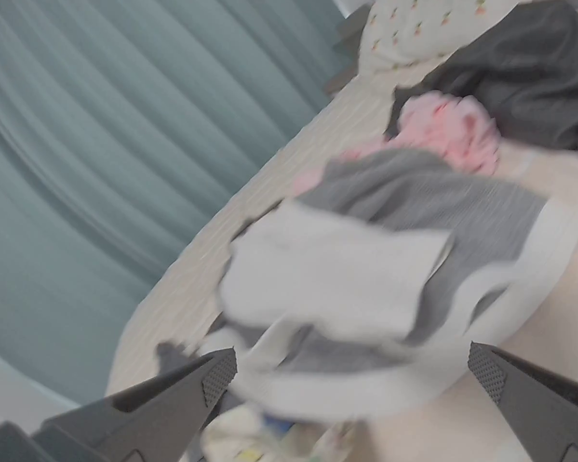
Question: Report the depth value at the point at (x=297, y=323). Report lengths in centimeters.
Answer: ~18.2cm.

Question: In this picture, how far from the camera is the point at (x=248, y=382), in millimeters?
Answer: ~185mm.

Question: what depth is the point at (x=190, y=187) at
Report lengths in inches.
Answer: ~47.9in.

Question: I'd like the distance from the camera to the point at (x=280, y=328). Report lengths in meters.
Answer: ~0.187m.

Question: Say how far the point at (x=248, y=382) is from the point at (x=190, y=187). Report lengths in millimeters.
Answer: ~1172mm.

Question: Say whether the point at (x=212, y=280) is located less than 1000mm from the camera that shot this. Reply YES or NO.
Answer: YES.

